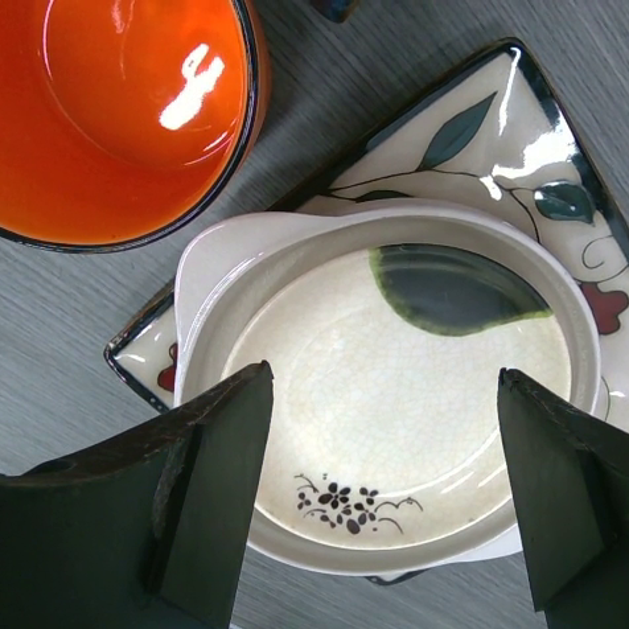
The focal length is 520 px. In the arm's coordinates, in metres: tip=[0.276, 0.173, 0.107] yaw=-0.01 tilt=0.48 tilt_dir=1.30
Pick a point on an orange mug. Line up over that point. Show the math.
Orange mug: at (116, 111)
Spot straight below the gripper: (365, 301)
Error right in the image ≈ -0.088 m
Error up in the image ≈ 0.070 m
Image right, in the arm's axes = (cos(yaw), sin(yaw)) = (cos(-0.01), sin(-0.01)) = (1.000, -0.010)
Image up, in the arm's axes = (-sin(yaw), cos(yaw)) = (0.010, 1.000)
Move = error right × image right + error up × image up = -0.088 × (1.000, -0.010) + 0.070 × (0.010, 1.000) = (-0.087, 0.071) m
Goal = tip + move = (0.276, 0.173) + (-0.087, 0.071) = (0.189, 0.244) m
Distance to move = √((-0.087)² + 0.071²) = 0.112 m
Lined up before moving (within 0.02 m)? 0.112 ≥ 0.02, so no
